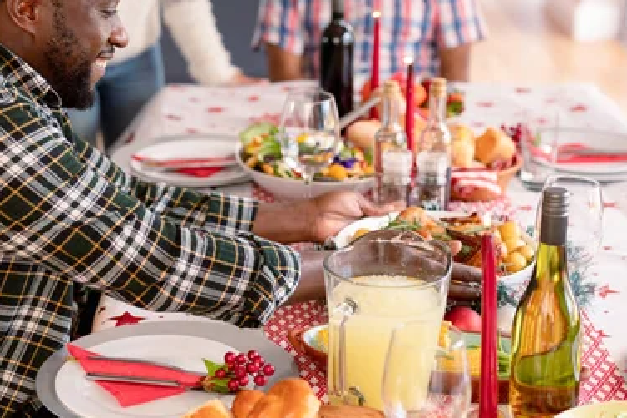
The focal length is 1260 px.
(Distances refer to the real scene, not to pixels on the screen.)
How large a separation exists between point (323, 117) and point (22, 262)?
1.99 feet

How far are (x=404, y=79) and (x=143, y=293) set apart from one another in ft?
3.30

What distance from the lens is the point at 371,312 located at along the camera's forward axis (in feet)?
4.16

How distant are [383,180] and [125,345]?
615mm

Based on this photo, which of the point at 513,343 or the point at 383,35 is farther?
the point at 383,35

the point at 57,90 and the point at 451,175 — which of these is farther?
the point at 451,175

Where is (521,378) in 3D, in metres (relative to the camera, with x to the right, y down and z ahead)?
(0.21, 0.17, 1.28)

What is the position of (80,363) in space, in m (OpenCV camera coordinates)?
(-0.26, 0.17, 1.38)

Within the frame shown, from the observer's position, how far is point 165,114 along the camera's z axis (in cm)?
254

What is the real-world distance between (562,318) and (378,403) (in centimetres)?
20

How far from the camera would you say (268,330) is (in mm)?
1524

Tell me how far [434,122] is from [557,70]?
398 cm

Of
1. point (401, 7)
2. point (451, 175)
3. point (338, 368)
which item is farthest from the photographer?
point (401, 7)

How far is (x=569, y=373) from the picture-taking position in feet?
4.18

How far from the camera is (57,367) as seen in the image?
1396 mm

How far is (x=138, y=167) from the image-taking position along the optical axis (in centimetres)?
214

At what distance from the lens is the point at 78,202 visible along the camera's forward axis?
1.41 m

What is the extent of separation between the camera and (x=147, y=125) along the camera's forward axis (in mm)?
2481

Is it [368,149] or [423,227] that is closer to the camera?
[423,227]

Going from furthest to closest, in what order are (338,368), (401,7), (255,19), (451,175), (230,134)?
(255,19)
(401,7)
(230,134)
(451,175)
(338,368)

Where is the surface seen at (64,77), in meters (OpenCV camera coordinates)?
(-0.32, -0.17, 1.59)

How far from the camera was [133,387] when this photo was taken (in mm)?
1338

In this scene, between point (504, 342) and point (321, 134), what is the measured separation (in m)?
0.63
